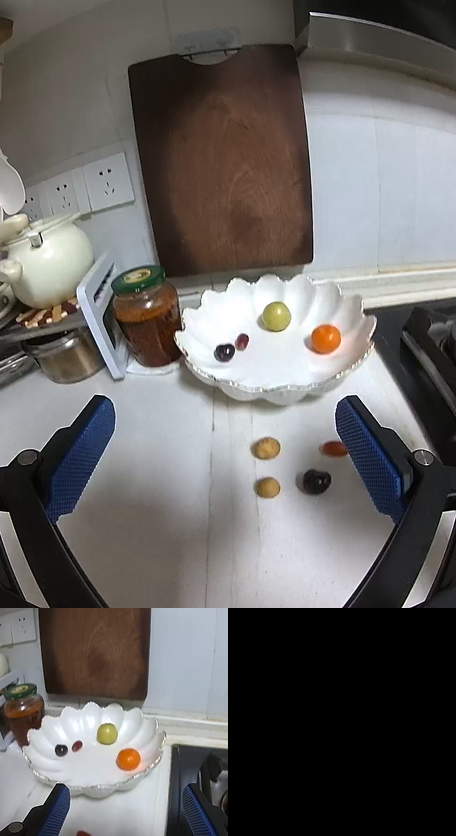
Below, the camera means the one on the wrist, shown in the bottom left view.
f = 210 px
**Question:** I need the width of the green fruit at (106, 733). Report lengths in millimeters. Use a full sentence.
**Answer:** The real-world width of the green fruit at (106, 733) is close to 47 millimeters.

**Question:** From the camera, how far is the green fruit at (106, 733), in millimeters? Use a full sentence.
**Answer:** The picture puts the green fruit at (106, 733) at a depth of 454 millimeters.

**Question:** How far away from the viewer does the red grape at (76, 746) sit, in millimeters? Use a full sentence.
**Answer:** In this image, the depth of the red grape at (76, 746) is roughly 448 millimeters.

